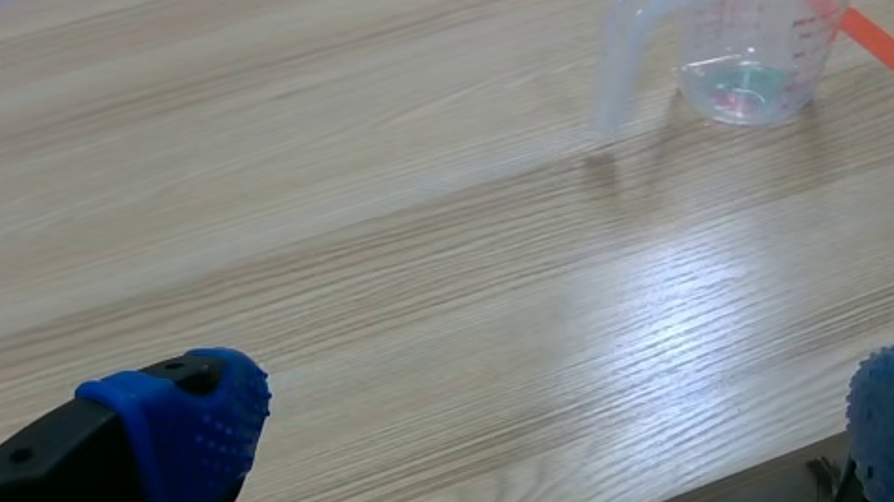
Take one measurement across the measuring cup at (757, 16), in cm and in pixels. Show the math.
Actual span ≈ 11.1 cm
Edge pixels: (610, 16), (842, 16)
Apparent span = 842 - 610 = 232 px
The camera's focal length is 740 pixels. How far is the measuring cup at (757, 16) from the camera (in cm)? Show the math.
Distance from the camera = focal length × actual span / apparent span = 740 × 11.1 / 232 = 35.4 cm
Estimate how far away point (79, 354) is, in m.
0.36
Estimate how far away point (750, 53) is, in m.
0.36
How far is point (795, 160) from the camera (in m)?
0.38
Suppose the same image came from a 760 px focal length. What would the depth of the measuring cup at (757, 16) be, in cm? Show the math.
Distance from the camera = focal length × actual span / apparent span = 760 × 11.1 / 232 = 36.4 cm
